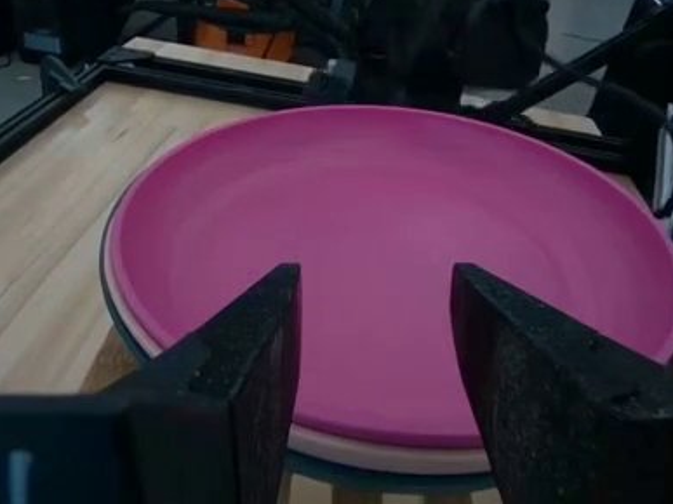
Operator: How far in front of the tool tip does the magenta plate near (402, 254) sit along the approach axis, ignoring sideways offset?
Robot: 4.5 inches
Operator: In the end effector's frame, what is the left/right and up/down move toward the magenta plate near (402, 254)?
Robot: 0.7 inches right / 1.8 inches down
